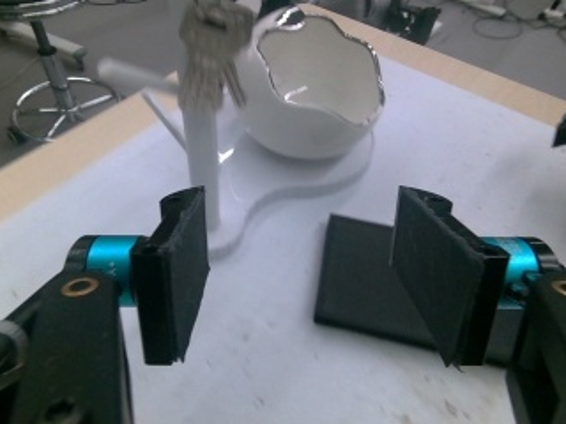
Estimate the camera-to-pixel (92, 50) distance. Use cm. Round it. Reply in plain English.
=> Around 158 centimeters.
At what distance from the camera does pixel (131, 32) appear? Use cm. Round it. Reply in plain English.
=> About 170 centimeters.
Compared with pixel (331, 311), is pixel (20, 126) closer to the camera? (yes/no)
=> no
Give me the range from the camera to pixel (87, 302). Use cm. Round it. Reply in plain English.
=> The camera is 6 centimeters from pixel (87, 302).
